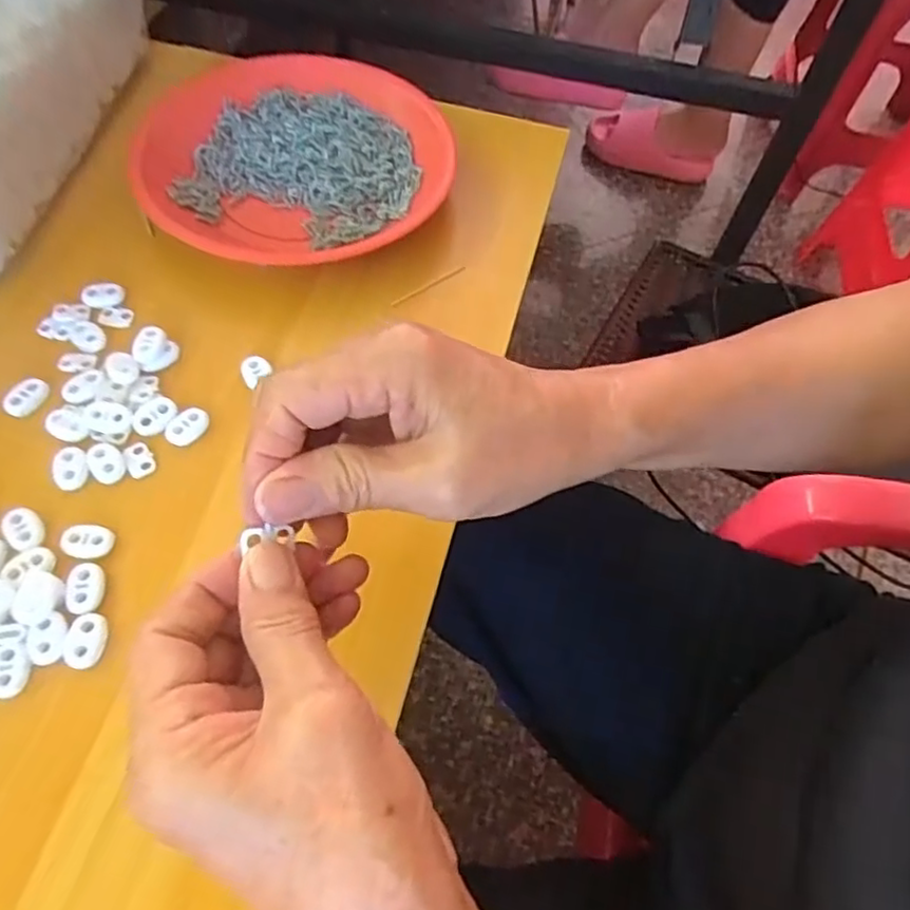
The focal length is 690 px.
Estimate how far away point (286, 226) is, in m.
0.431
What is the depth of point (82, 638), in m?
0.290
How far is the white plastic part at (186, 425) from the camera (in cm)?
34.9
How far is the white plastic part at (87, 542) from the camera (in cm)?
31.3
